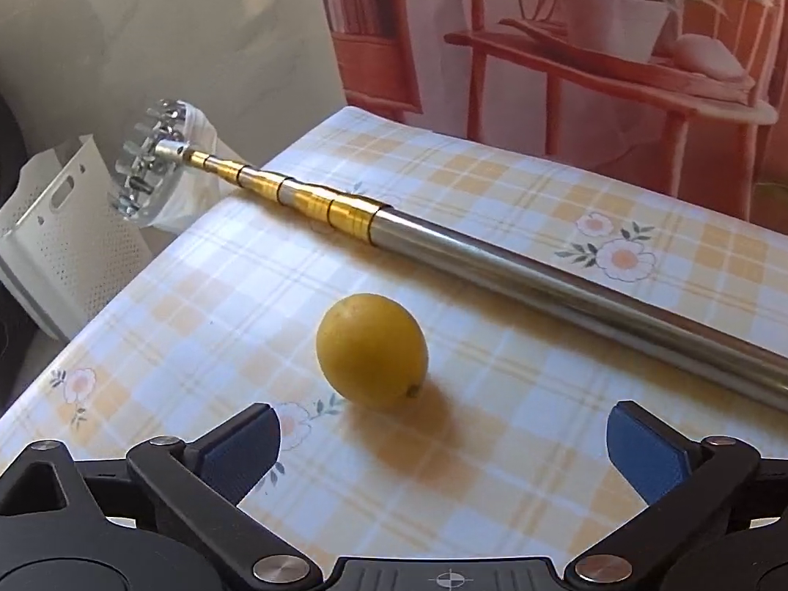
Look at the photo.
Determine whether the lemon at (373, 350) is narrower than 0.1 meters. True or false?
true
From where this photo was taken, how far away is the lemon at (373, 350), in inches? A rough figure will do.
10 inches
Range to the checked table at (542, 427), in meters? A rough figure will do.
0.27 meters
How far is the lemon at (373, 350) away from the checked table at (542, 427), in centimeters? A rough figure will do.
9 centimeters
